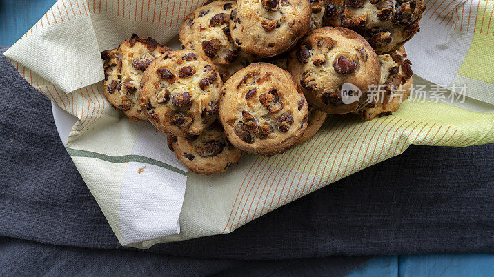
What's the depth of the cluster of baked buns in this frame, in inches? Answer: 11.6
